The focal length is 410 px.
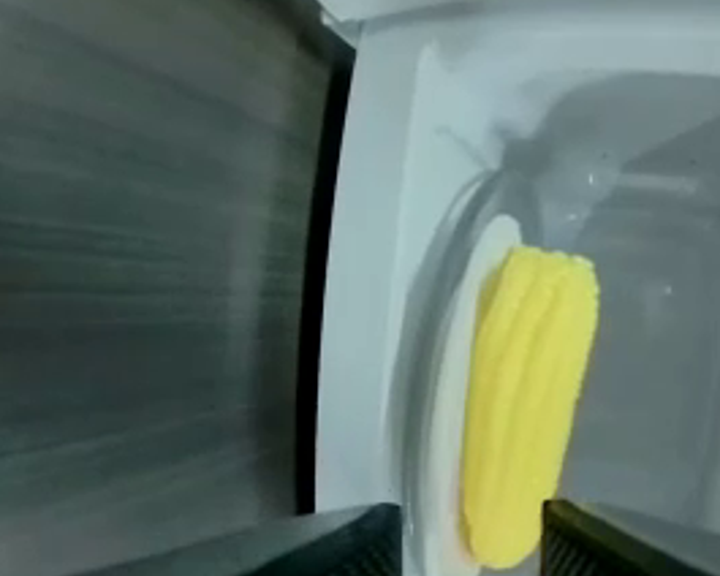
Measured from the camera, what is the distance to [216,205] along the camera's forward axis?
13.0 cm

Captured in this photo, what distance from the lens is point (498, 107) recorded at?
17.3cm

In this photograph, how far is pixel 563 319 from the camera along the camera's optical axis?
0.145 m

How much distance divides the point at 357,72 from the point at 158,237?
3.50 inches

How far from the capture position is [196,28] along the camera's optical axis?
0.114 m

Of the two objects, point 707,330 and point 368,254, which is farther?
point 707,330

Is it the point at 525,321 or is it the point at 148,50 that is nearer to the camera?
the point at 148,50

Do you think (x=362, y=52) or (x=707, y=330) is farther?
(x=707, y=330)

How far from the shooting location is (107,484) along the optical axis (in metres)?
0.103

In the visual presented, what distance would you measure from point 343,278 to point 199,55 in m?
0.084

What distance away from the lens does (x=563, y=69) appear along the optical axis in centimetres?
13.2

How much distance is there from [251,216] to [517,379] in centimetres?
11.6

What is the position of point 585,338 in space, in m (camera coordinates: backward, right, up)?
(-0.149, 0.091, -0.020)

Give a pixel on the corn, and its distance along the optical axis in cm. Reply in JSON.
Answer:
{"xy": [525, 395], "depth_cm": 15.1}

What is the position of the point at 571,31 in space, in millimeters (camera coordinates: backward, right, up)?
(-107, 62, 84)

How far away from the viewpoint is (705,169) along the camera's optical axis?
0.678 ft

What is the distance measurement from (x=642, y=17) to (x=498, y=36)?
0.047m

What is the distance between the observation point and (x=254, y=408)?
0.483 ft
